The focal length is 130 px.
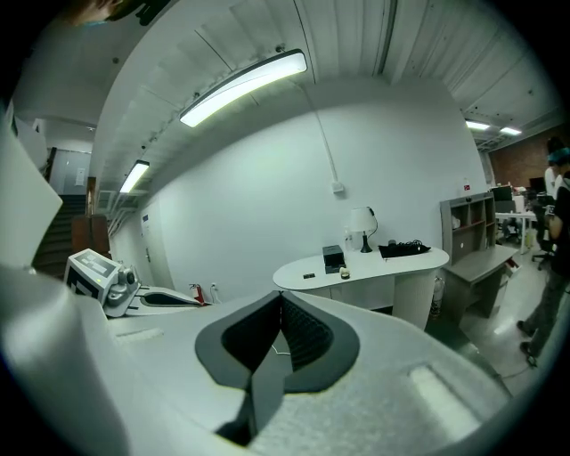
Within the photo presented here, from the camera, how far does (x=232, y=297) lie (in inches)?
64.32

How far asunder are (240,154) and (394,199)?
1.656m

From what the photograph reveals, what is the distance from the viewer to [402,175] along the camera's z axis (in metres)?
0.930

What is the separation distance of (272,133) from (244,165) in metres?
0.465

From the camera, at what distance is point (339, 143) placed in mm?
1086

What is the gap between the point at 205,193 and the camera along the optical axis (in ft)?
5.369

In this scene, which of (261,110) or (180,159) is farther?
(180,159)

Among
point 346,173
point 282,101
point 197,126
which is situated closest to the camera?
point 346,173

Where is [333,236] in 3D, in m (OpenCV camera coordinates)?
(0.460, 0.101, 1.183)

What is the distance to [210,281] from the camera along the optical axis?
175.0 cm

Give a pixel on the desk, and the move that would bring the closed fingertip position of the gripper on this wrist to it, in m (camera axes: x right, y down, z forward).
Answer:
[356,268], offset (0.471, 0.220, 0.660)

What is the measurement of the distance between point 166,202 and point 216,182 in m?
1.366

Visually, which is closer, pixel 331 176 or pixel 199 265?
pixel 331 176

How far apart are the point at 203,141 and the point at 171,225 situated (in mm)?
1532

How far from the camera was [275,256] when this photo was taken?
138.2 centimetres

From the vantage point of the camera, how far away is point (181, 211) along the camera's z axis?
6.075 ft

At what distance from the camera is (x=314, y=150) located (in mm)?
1166

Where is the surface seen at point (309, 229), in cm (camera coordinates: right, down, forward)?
(24.7, 3.7, 124.9)
